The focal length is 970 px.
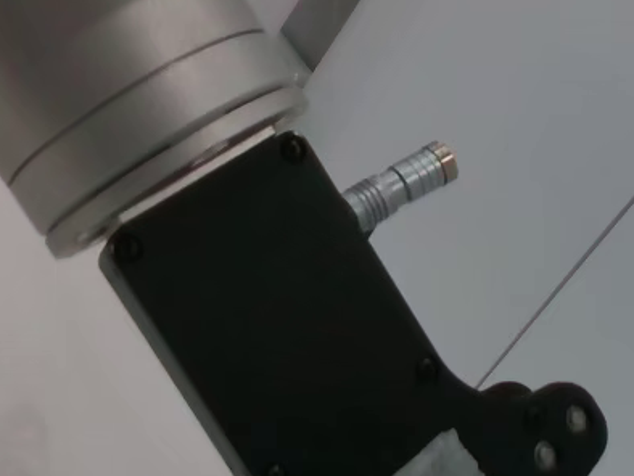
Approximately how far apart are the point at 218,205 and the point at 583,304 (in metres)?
0.463

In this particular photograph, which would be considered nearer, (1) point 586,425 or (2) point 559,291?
(1) point 586,425

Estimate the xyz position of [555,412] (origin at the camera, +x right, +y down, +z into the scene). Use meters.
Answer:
(0.036, 0.026, 0.142)

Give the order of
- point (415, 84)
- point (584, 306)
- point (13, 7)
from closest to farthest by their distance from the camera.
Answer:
point (13, 7)
point (584, 306)
point (415, 84)

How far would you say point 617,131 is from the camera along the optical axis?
1.916ft

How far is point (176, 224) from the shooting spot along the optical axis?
5.32 inches

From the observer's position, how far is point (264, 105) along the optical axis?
0.133 metres

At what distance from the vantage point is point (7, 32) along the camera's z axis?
0.127m

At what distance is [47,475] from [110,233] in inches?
5.62

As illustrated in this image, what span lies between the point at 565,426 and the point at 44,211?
80 mm

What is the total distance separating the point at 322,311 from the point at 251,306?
0.033ft

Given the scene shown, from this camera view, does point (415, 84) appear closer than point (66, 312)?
No

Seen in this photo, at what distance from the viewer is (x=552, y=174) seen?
0.618m

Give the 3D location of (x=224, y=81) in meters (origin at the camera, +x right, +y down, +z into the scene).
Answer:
(-0.012, -0.020, 0.130)

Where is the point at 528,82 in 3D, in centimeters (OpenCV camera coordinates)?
(14.3, -10.5, 66.2)

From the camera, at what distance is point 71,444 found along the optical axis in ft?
0.888

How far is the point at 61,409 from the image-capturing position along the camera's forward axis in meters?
0.278

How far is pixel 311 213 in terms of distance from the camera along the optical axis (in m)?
0.139

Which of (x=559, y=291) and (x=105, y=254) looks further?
(x=559, y=291)

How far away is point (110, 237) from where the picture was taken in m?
0.136

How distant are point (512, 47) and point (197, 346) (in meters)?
0.590

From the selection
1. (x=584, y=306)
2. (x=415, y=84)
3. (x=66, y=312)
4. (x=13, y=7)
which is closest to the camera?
(x=13, y=7)

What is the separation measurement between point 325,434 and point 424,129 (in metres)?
0.632
